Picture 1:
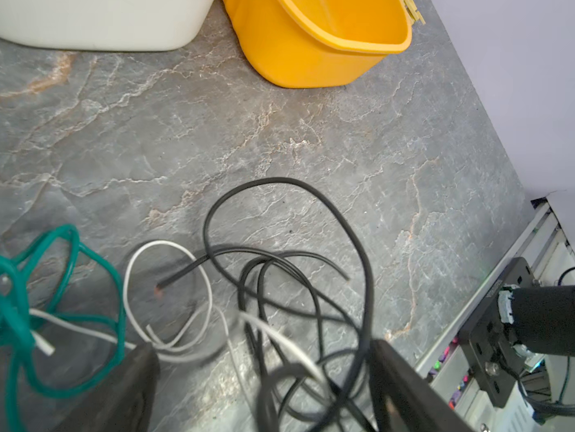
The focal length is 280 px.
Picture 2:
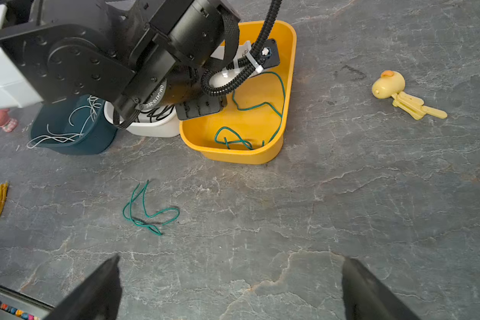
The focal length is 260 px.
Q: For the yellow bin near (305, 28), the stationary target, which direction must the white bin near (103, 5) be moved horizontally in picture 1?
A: right
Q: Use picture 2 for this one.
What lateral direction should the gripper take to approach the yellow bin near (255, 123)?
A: right
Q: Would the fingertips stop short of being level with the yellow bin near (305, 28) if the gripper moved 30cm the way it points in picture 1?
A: nope
